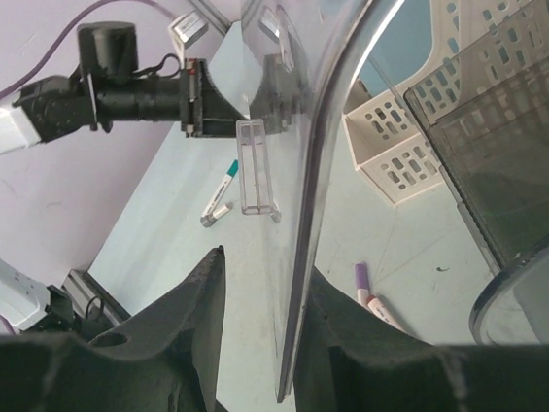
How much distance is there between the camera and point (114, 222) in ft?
3.386

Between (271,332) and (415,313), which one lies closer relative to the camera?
(415,313)

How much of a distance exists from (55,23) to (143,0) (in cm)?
21.2

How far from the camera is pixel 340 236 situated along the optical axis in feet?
1.728

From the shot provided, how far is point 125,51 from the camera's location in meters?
0.493

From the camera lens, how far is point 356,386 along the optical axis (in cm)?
4.8

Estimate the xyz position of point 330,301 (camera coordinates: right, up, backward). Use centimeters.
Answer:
(1.3, -2.2, -9.5)

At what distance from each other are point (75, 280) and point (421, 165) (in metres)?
0.805

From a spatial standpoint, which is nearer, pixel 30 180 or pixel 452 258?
pixel 452 258

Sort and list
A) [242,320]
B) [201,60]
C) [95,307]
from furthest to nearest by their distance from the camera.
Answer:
1. [95,307]
2. [242,320]
3. [201,60]

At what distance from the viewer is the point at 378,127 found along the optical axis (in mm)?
503

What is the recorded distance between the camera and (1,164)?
84.7 centimetres

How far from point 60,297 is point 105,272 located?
0.655 feet

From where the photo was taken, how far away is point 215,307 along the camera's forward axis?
0.103m

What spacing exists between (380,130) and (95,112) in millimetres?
348

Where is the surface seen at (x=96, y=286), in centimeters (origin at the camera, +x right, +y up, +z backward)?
(-37.8, -17.0, -87.3)

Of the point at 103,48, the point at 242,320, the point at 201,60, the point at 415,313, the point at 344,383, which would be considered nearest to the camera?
the point at 344,383

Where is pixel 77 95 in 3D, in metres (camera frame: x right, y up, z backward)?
(-0.239, 0.133, -0.498)

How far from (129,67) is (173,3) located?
2.018 feet

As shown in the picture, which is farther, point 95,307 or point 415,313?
point 95,307

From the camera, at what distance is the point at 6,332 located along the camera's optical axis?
915 millimetres

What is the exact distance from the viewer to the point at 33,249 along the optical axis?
0.920 metres

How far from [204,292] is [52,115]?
0.482 meters
